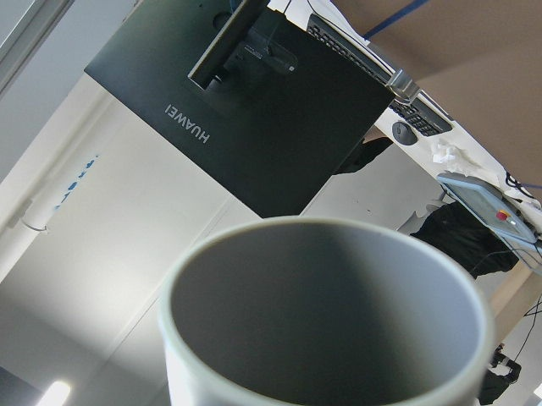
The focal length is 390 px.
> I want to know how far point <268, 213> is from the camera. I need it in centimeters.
About 68.1cm.
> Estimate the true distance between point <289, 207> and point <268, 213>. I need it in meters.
About 0.037m.
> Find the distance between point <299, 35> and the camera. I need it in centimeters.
About 71.5cm.
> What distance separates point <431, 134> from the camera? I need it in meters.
About 1.059m.
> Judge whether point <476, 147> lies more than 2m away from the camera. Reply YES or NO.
NO.
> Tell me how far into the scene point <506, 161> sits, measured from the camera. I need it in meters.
About 0.692m.
